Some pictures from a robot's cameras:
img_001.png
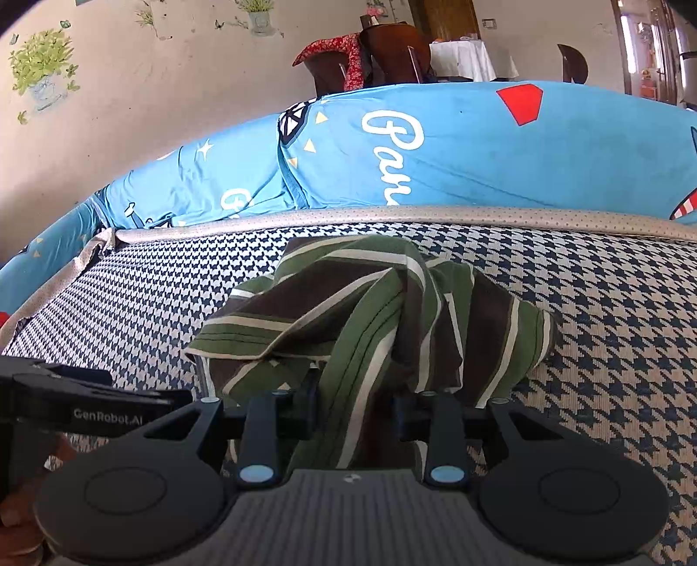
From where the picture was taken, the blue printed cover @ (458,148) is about 35.2 centimetres away.
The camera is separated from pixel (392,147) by 38.4 centimetres.
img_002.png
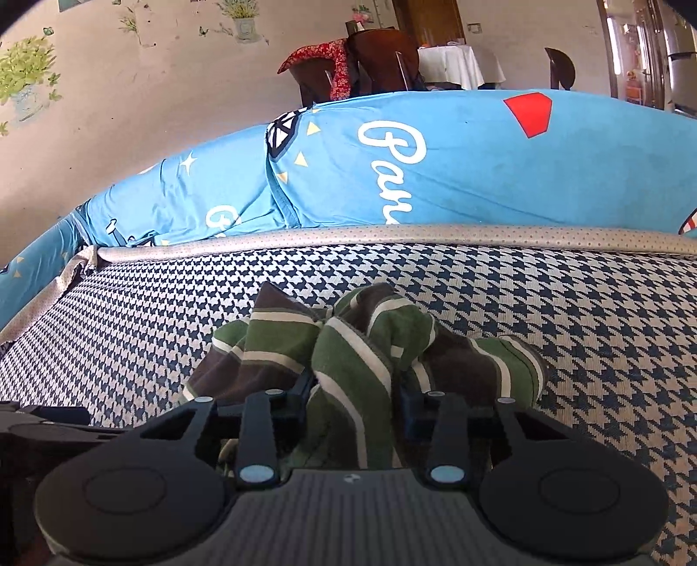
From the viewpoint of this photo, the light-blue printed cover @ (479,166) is 32.5 centimetres away.
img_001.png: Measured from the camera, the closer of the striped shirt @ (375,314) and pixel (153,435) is pixel (153,435).
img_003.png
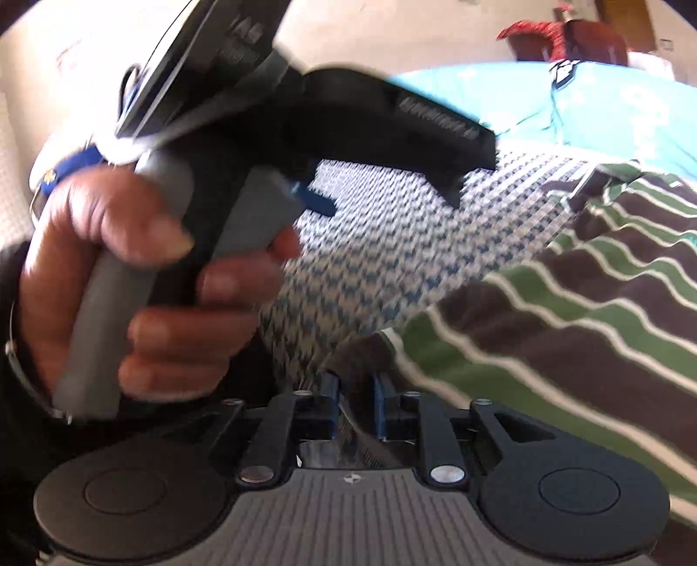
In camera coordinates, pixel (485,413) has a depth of 7.9 centimetres.
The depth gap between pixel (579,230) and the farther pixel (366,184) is 24.5 centimetres.
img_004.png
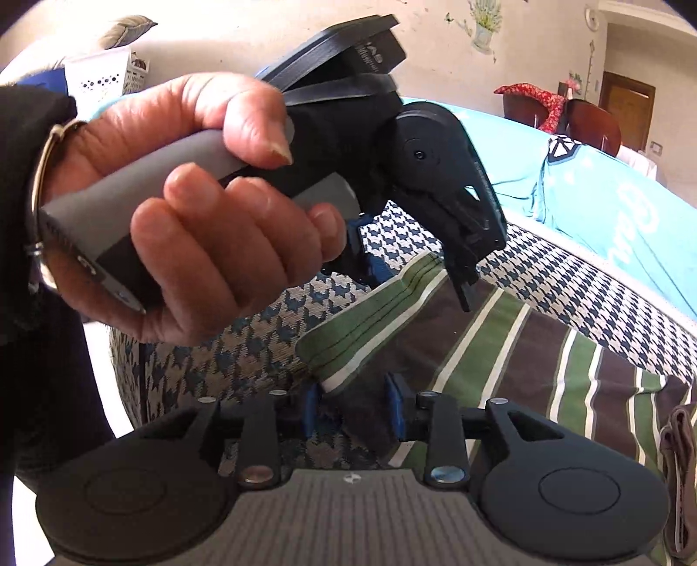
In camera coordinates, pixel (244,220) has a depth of 9.4 centimetres.
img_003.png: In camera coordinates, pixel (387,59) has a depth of 123.1 centimetres.
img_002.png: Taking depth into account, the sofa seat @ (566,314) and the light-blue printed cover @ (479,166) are 19.4 centimetres apart.
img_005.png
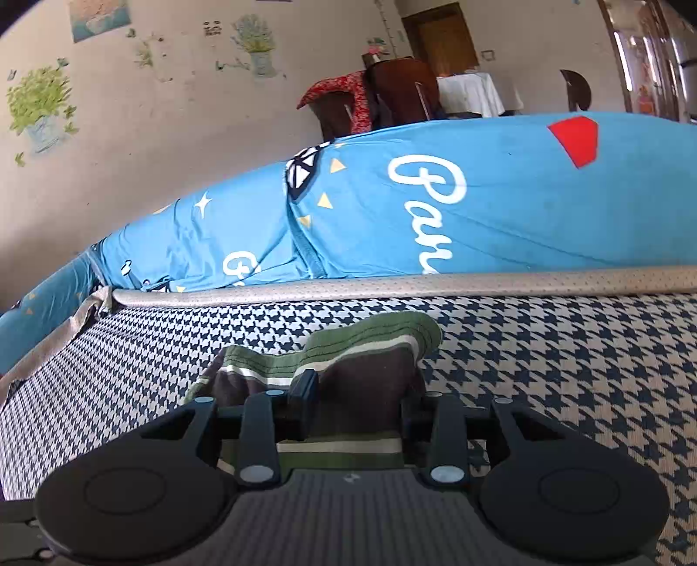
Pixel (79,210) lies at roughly 93.3 centimetres from the camera.
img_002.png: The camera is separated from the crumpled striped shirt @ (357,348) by 12.4 centimetres.
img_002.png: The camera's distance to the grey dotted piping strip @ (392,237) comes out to 37.0 centimetres.
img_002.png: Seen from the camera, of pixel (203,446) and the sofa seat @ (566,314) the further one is the sofa seat @ (566,314).
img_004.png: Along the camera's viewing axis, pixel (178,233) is 8.1 centimetres out.
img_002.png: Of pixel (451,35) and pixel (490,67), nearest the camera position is pixel (490,67).
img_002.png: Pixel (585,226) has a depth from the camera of 29.8 centimetres.
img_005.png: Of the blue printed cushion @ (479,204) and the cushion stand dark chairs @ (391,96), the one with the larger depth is the cushion stand dark chairs.
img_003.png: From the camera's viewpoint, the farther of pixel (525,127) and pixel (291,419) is pixel (525,127).
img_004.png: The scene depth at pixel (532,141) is 41.0 centimetres.
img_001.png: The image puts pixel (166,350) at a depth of 32.1 centimetres.
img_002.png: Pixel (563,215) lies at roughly 30.7 centimetres from the camera.
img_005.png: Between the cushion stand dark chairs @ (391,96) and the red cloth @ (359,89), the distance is 15.9 centimetres.
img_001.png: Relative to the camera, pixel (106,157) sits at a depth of 98.1 centimetres.
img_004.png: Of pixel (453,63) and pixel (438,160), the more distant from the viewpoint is pixel (453,63).
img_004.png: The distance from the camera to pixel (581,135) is 105.9 centimetres.
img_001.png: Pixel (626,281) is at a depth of 22.2 centimetres.
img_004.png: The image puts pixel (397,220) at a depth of 39.1 centimetres.
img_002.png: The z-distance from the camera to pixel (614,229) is 27.6 centimetres.
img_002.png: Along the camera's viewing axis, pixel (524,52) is 233.9 centimetres out.
